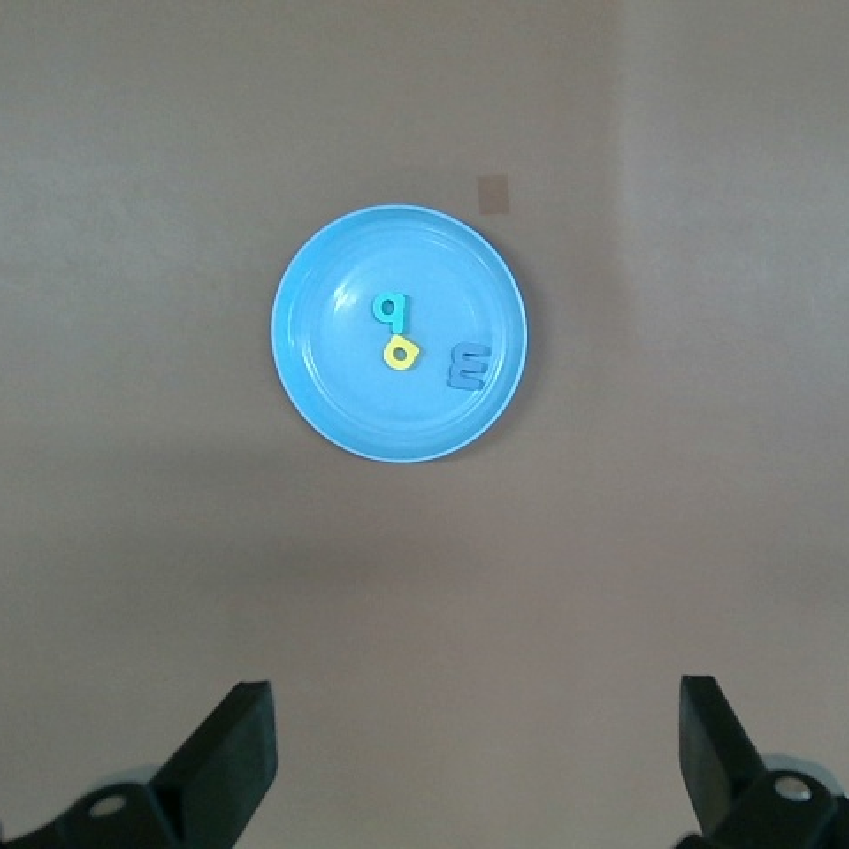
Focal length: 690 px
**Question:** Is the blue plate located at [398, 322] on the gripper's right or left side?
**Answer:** Left.

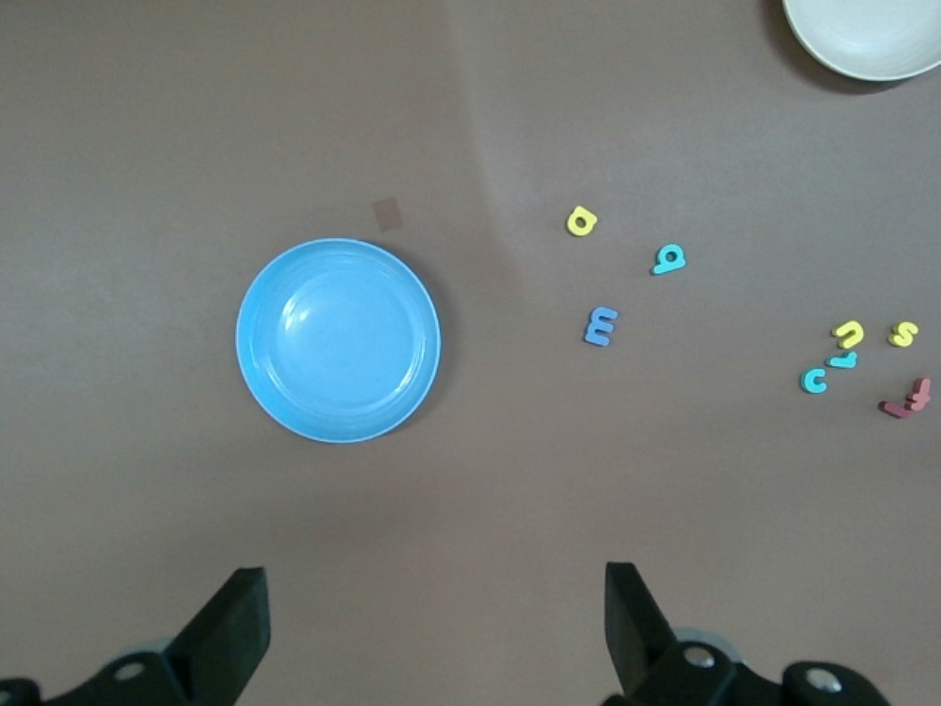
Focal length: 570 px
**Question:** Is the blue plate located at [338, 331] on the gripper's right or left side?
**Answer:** Left.

